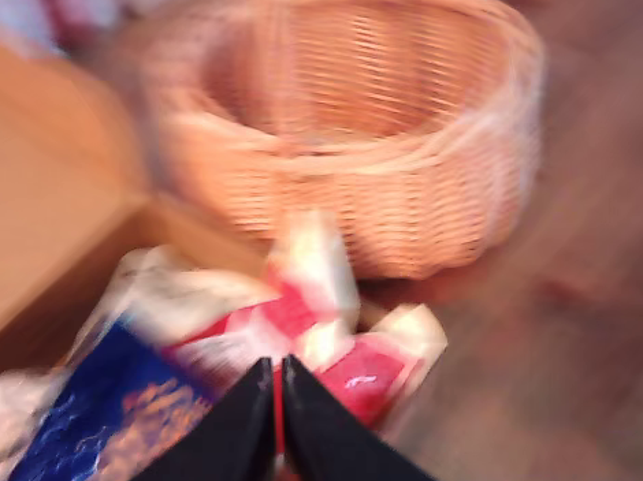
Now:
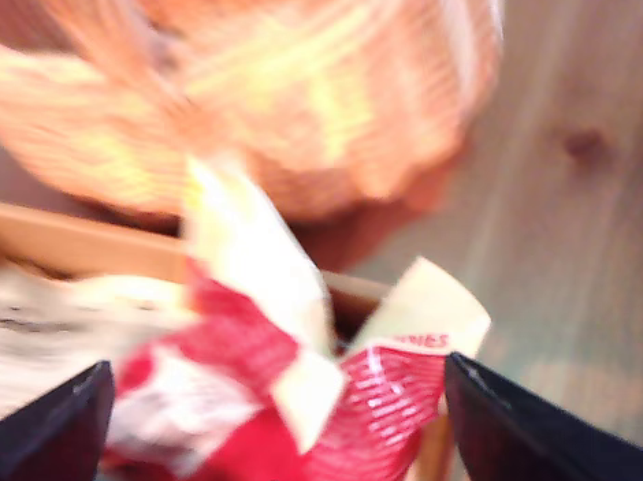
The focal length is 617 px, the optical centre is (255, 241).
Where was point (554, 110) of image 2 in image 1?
[557, 266]
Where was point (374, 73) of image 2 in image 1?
[426, 194]
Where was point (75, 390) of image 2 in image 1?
on the gripper
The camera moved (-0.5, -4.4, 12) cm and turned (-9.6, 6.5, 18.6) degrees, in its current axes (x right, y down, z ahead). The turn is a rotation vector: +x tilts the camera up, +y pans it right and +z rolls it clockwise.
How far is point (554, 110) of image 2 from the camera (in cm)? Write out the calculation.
Same point in image 1: (557, 266)
Lens distortion: small
With the camera's turn undone = (557, 266) rotated by (9.6, -6.5, -18.6) degrees = (456, 81)
Disparity in x = 456 − 554 = -98 px
Pixels from centre = 456 − 255 = 201 px
Depth = (focal length × move right − pixels from centre × move ahead) / disparity = (617 × (-0.5) − 201 × 12) / (-98) = (-308.5 − 2412) / (-98) = -2720.5 / (-98) = 27.8 cm
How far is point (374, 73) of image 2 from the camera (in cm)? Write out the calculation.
Same point in image 1: (426, 194)
Lens distortion: small
With the camera's turn undone = (426, 194) rotated by (9.6, -6.5, -18.6) degrees = (317, 50)
Disparity in x = 317 − 374 = -57 px
Pixels from centre = 317 − 255 = 62 px
Depth = (focal length × move right − pixels from centre × move ahead) / disparity = (617 × (-0.5) − 62 × 12) / (-57) = (-308.5 − 744) / (-57) = -1052.5 / (-57) = 18.5 cm
